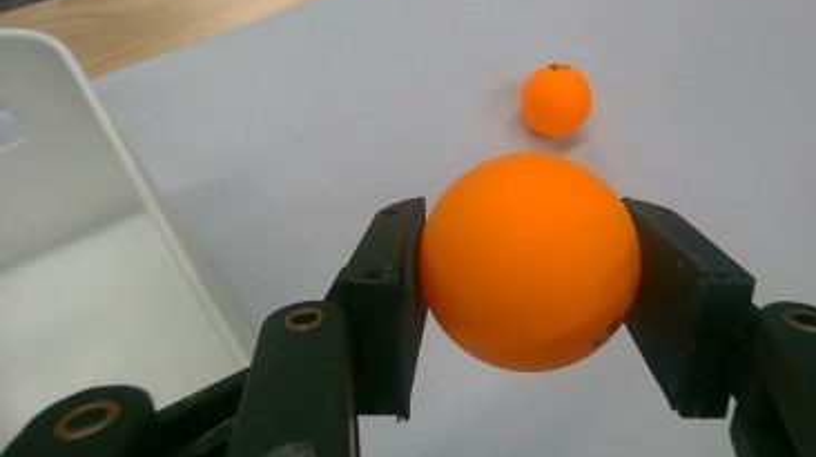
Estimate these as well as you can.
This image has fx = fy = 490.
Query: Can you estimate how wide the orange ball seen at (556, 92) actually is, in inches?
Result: 1.6 inches
